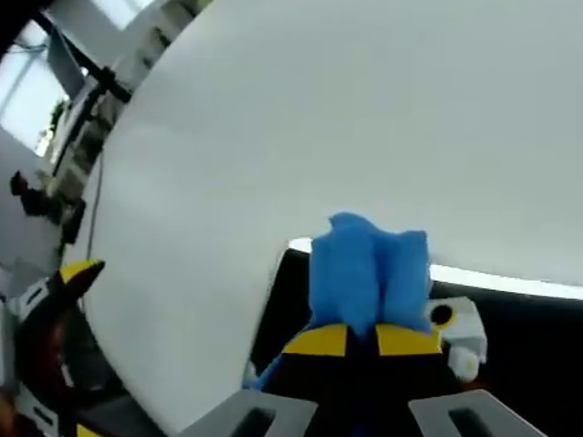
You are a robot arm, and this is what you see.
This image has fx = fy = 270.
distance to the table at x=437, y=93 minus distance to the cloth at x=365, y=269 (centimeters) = 4.8
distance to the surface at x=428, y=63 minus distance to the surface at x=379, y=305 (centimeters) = 6.7
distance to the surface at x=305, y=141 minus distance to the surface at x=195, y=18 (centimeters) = -43.7
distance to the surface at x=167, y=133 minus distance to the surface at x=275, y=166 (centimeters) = 13.2
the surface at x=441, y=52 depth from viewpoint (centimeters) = 17.1
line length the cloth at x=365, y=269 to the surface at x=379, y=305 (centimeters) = 1.7
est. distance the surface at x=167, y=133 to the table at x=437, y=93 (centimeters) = 33.5
